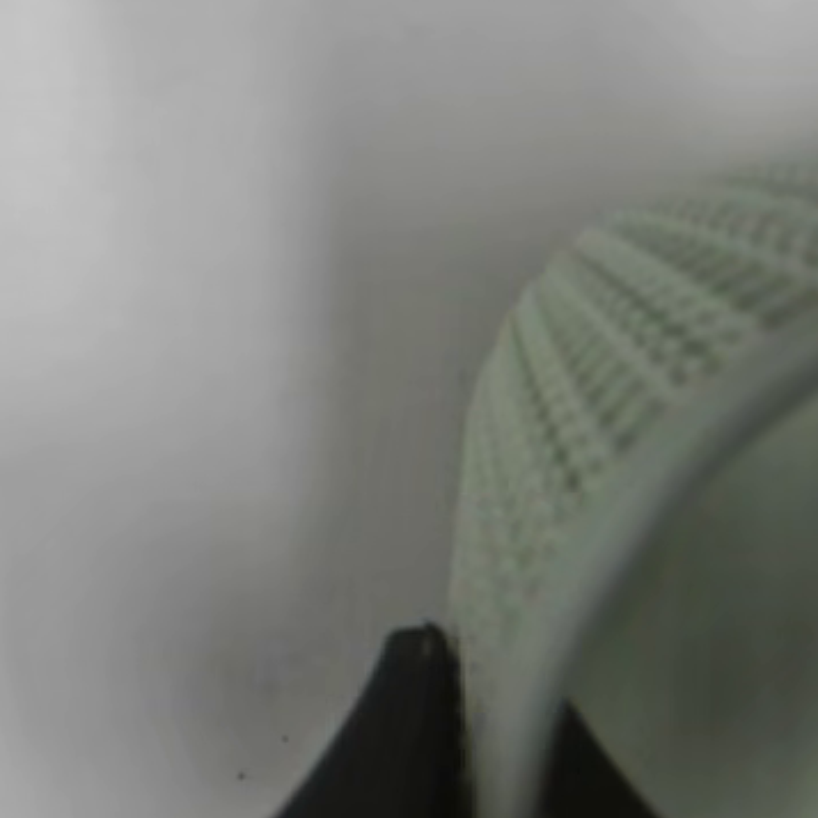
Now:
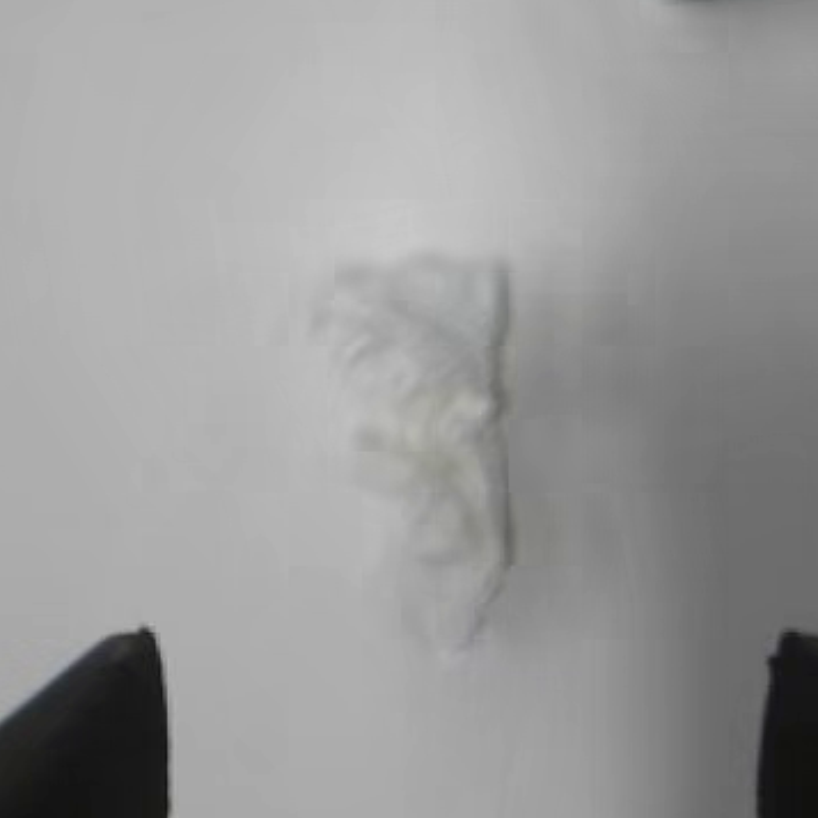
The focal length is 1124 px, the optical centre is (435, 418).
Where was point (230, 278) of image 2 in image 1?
out of view
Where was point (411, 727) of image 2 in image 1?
out of view
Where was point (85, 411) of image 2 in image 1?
out of view
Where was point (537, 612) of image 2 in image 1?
out of view
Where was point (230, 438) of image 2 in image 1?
out of view
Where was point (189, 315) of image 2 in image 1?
out of view
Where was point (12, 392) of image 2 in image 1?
out of view
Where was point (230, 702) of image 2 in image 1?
out of view
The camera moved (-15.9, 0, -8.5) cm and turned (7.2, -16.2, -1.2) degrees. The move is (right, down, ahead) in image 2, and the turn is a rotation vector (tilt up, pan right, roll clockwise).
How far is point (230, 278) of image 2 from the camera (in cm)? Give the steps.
In image 1: out of view, so can't triangulate
Depth ≈ 27.6 cm
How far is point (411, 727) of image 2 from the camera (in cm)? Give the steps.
In image 1: out of view, so can't triangulate
Depth ≈ 29.6 cm
